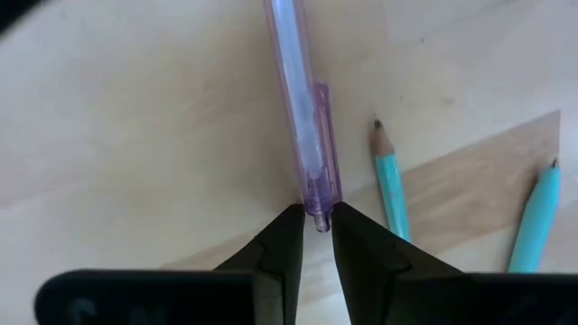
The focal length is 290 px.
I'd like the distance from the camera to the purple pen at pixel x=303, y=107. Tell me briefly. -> About 0.084 m.
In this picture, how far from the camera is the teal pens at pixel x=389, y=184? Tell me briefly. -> I'd estimate 0.095 m.
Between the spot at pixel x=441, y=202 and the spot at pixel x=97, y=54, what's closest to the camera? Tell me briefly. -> The spot at pixel x=97, y=54 is nearer the lens.
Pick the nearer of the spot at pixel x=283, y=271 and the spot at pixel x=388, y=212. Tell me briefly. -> the spot at pixel x=283, y=271
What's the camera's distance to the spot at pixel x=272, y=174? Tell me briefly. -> Estimated at 0.093 m.
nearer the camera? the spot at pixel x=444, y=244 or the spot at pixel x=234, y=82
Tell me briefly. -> The spot at pixel x=234, y=82 is closest.
